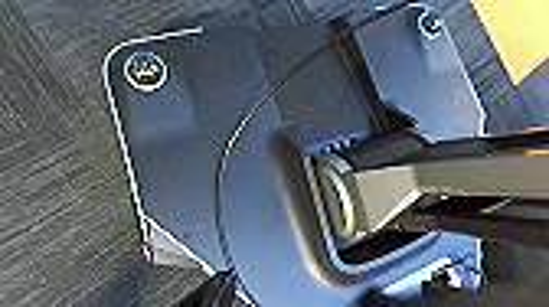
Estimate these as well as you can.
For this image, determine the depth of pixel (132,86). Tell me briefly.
Maybe 39.2 cm.

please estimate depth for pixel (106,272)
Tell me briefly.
60.6 cm or so.

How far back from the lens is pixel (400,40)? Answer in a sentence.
It's about 55.2 cm away.

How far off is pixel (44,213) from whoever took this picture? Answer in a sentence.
It's about 57.8 cm away.

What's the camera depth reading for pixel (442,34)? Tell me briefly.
Approximately 58.9 cm.

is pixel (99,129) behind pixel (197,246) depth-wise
Yes.

